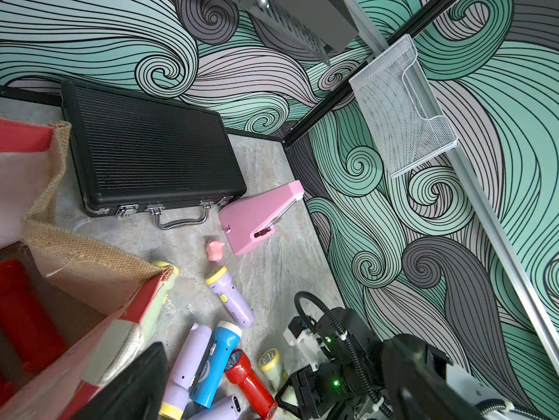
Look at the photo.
### How far does the camera sit from the spot at (534, 43)?
roughly 0.481 metres

### the depth at the spot at (100, 121)?
roughly 0.384 metres

### Which is closer to where the photo was taken from, the spot at (361, 230) or the spot at (535, 122)?
the spot at (535, 122)

### what depth is the spot at (166, 368) at
roughly 0.089 metres

